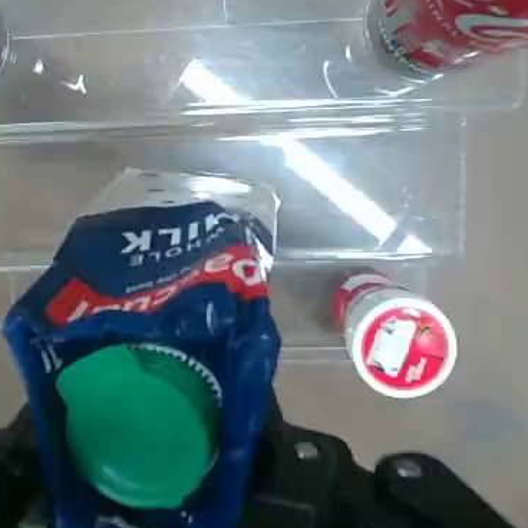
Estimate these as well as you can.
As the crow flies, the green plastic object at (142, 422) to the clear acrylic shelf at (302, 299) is 32.7 cm.
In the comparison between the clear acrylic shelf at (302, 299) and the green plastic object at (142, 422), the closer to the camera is the green plastic object.
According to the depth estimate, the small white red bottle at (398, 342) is 29.4 cm from the camera.
